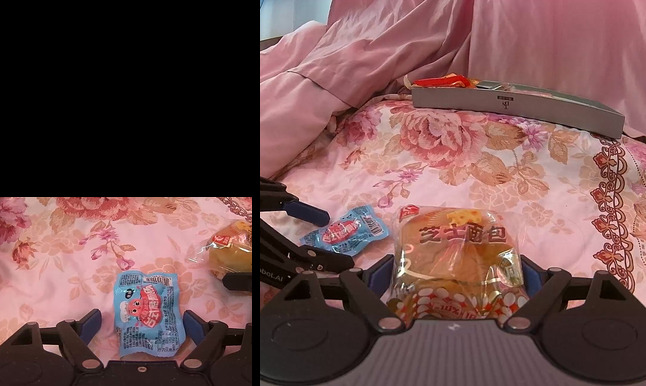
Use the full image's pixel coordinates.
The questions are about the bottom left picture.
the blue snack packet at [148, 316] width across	5.7 cm
